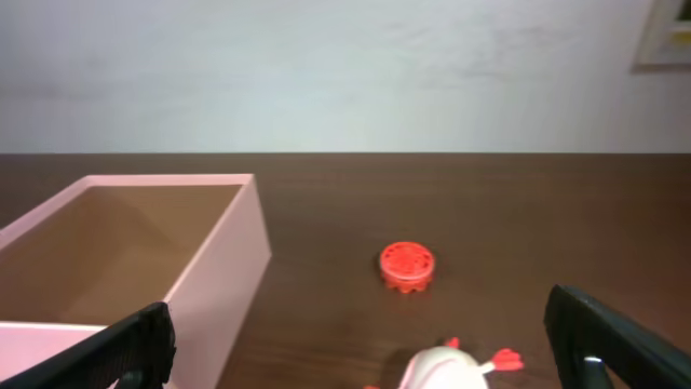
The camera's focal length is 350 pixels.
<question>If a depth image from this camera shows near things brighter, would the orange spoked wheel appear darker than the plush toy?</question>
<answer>yes</answer>
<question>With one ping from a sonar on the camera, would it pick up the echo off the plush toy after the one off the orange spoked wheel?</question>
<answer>no</answer>
